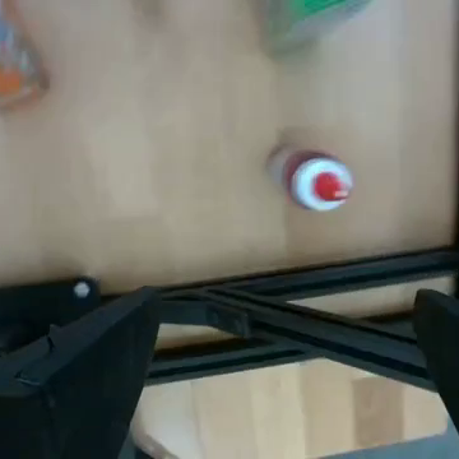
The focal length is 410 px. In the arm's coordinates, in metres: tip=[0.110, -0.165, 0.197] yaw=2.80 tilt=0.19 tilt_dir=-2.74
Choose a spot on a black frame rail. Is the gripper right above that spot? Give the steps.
Black frame rail: pixel (256, 300)
Spot straight below the gripper: (222, 199)
Error right in the picture ≈ 0.018 m
Error up in the picture ≈ -0.064 m
Picture right, in the arm's axes = (cos(yaw), sin(yaw)) = (cos(2.80), sin(2.80)) = (-0.942, 0.335)
Picture up, in the arm's axes = (-sin(yaw), cos(yaw)) = (-0.335, -0.942)
Move = error right × picture right + error up × picture up = 0.018 × (-0.942, 0.335) + (-0.064) × (-0.335, -0.942) = (0.004, 0.066) m
Goal = tip + move = (0.110, -0.165) + (0.004, 0.066) = (0.114, -0.099) m
Length of the move = √(0.004² + 0.066²) = 0.066 m
Lined up (within 0.02 m)? 0.066 ≥ 0.02, so no
